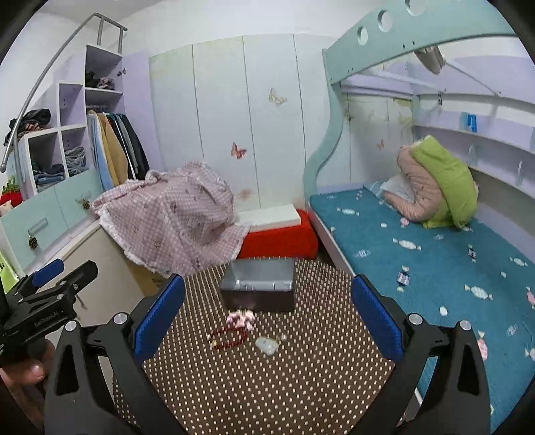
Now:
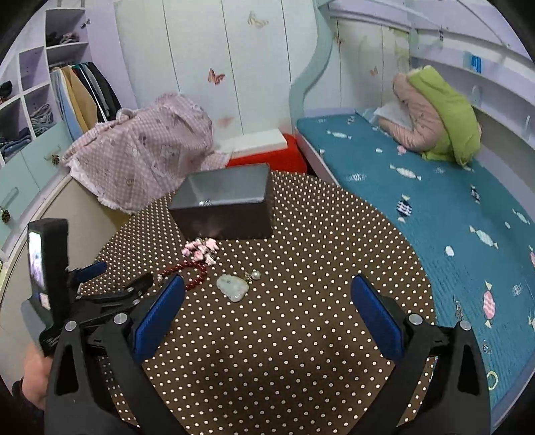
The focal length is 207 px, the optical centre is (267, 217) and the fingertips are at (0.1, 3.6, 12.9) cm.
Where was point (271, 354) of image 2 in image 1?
[297, 396]
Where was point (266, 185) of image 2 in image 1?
[293, 276]
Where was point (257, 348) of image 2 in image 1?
[286, 391]
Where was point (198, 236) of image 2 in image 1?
[239, 308]
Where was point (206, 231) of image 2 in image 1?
[244, 305]
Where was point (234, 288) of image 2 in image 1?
[268, 347]
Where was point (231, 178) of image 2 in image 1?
[264, 268]
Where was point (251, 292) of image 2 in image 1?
[280, 349]
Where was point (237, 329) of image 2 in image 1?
[270, 377]
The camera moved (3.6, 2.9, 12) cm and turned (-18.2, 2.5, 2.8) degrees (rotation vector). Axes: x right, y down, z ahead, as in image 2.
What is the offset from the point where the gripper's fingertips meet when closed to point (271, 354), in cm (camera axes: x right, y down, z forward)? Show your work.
Match in image 1: (297, 396)
Lens distortion: too large to triangulate
Estimated depth ≈ 17.7 cm
Right of the camera ≈ 0.4 cm
Down from the camera ≈ 13.9 cm
Offset = (right, down, depth) - fingertips = (0.4, 13.9, 17.7) - (0.1, 3.6, 12.9) = (0.3, 10.3, 4.8) cm
Is that point where the fingertips would close? no
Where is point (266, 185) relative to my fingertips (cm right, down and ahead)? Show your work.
Match in image 1: (293, 276)
Lens distortion: too large to triangulate
Estimated depth ≈ 27.4 cm
Right of the camera ≈ -0.1 cm
Down from the camera ≈ -4.4 cm
Offset = (right, down, depth) - fingertips = (-0.1, -4.4, 27.4) - (0.1, 3.6, 12.9) = (-0.2, -8.0, 14.5) cm
Is that point where the fingertips would close? no
